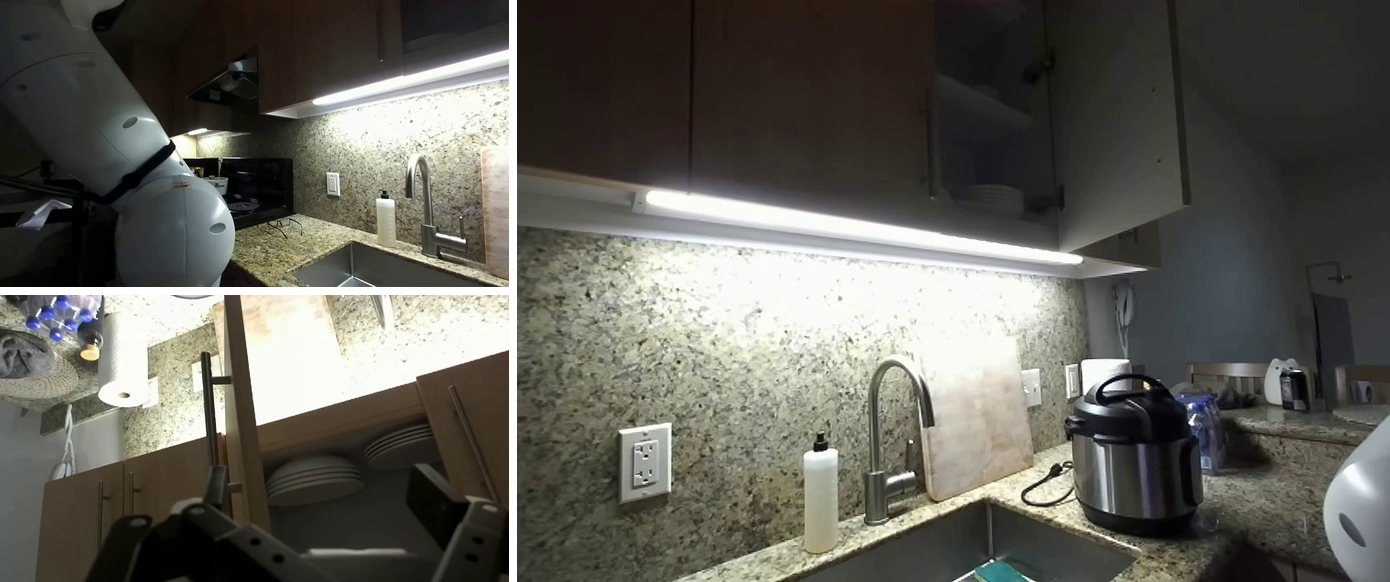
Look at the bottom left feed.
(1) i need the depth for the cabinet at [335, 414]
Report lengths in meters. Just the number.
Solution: 0.661
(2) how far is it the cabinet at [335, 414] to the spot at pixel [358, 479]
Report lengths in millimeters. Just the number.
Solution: 134
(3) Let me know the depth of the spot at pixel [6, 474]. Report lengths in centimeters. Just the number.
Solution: 155.8
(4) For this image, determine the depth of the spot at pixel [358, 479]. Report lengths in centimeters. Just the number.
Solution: 62.8
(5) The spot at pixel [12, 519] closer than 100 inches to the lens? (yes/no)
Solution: yes
